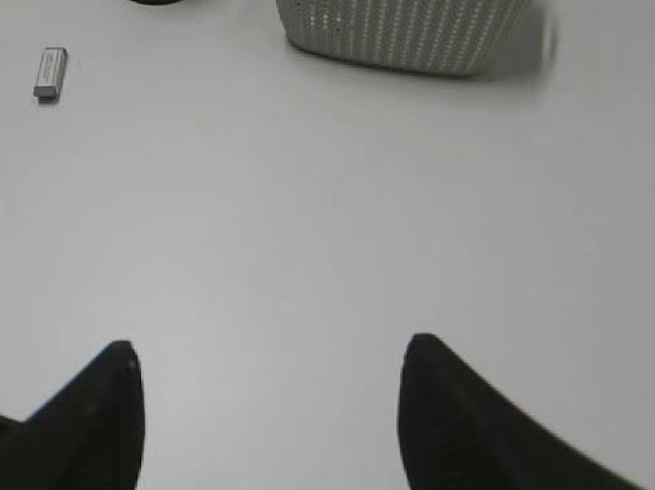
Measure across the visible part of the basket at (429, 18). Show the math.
True size ≈ 17.5 cm
Edge pixels: (283, 20), (517, 20)
Size in pixels = 517 - 283 = 234 px
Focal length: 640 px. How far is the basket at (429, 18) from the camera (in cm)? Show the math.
Distance = focal length × true size / size in pixels = 640 × 17.5 / 234 = 47.9 cm
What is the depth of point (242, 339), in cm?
37.9
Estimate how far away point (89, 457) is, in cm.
8.9
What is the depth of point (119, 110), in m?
0.49
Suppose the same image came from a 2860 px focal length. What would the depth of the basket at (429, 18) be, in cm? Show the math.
Distance = focal length × true size / size in pixels = 2860 × 17.5 / 234 = 213.9 cm
